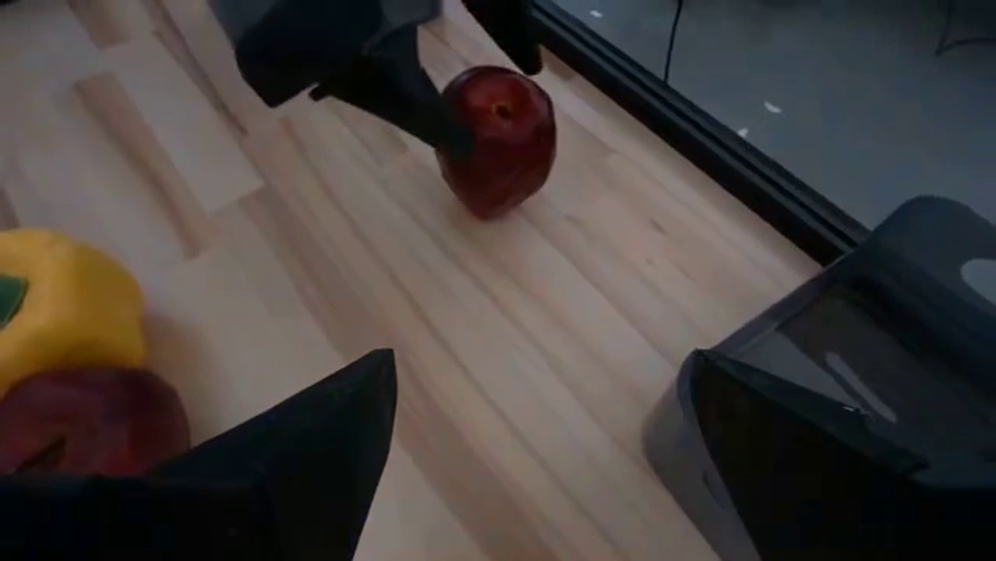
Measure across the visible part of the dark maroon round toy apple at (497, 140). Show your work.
Physical size ≈ 8.3 cm
Edge pixels: (491, 216), (503, 69)
Apparent size = √((503 - 491)² + (216 - 69)²) = 147 px
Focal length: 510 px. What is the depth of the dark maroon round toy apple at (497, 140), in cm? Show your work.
Distance from the camera = focal length · physical size / apparent size = 510 · 8.3 / 147 = 28.8 cm
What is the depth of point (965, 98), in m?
1.701
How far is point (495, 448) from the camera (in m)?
0.260
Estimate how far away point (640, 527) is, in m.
0.245
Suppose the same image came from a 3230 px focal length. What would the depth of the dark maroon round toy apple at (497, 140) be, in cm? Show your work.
Distance from the camera = focal length · physical size / apparent size = 3230 · 8.3 / 147 = 182.4 cm
